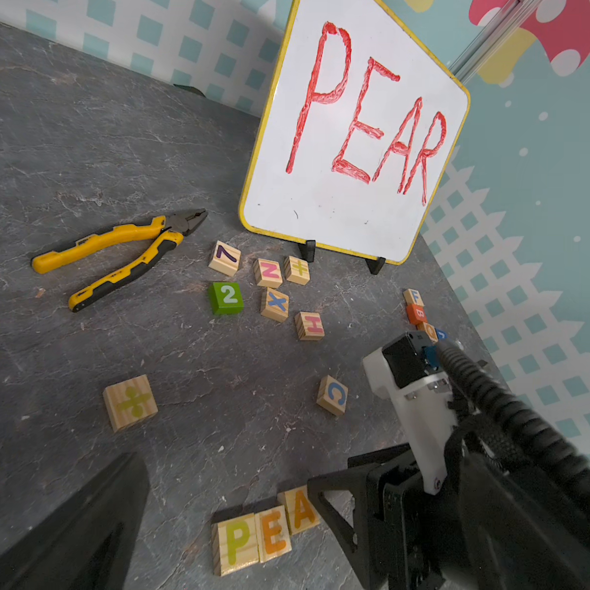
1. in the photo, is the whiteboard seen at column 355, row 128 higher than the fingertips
Yes.
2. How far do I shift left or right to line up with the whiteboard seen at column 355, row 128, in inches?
Close to 3 inches right.
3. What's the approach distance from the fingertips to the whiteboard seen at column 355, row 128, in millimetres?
409 millimetres more.
